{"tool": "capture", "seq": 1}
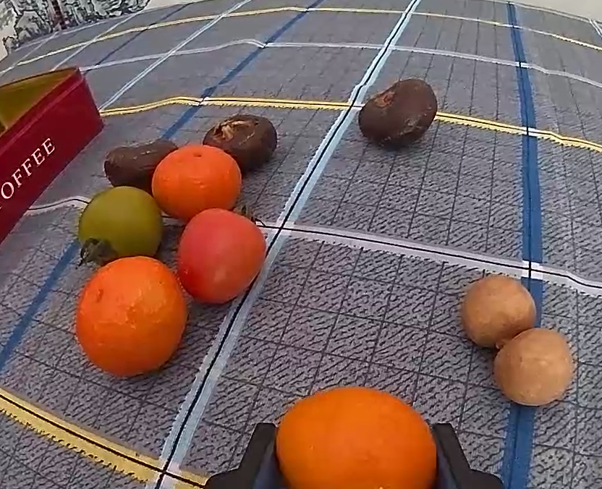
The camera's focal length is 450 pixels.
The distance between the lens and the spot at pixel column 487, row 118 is 23.7cm.
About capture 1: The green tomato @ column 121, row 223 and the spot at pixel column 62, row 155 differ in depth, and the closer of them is the green tomato @ column 121, row 223.
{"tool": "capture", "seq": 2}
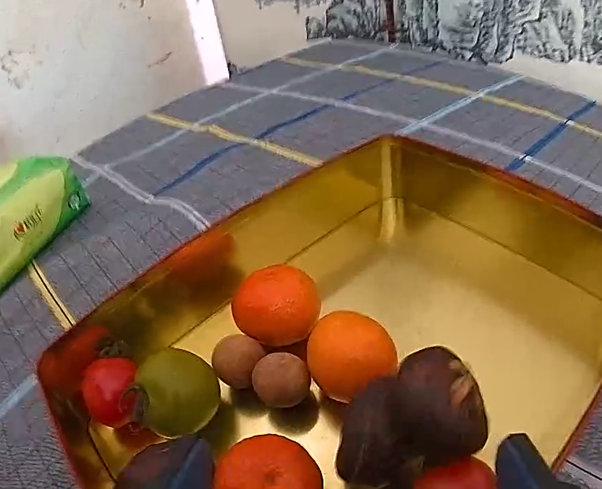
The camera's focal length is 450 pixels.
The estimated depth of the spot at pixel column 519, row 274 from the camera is 22.1cm.
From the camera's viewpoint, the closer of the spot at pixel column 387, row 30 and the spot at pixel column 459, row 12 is the spot at pixel column 459, row 12.
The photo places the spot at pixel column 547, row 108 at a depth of 40.0cm.
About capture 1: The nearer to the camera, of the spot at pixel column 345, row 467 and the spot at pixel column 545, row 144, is the spot at pixel column 345, row 467.
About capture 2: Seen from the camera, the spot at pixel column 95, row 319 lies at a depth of 18.2cm.
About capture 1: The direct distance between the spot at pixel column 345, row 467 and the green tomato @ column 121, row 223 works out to 12.8cm.
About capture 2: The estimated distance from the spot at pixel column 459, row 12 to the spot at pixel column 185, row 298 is 62.2cm.
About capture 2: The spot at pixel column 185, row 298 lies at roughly 21.6cm from the camera.
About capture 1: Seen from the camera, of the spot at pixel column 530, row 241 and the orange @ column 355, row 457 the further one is the spot at pixel column 530, row 241.
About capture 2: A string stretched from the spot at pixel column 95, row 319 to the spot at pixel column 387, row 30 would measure 70.3cm.
